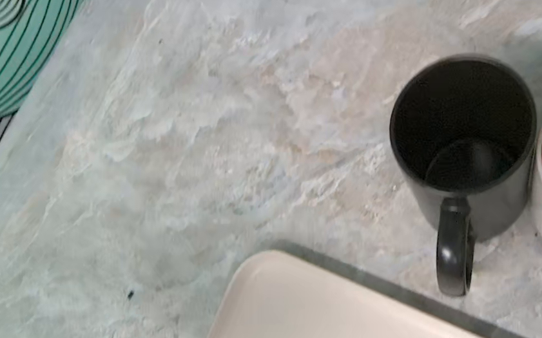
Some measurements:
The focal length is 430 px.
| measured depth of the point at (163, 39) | 53.3 centimeters |
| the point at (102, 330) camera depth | 41.5 centimeters |
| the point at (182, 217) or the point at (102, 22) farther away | The point at (102, 22) |
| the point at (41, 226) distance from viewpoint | 50.6 centimeters |
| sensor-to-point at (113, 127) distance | 51.4 centimeters |
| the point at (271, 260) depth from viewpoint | 35.4 centimeters |
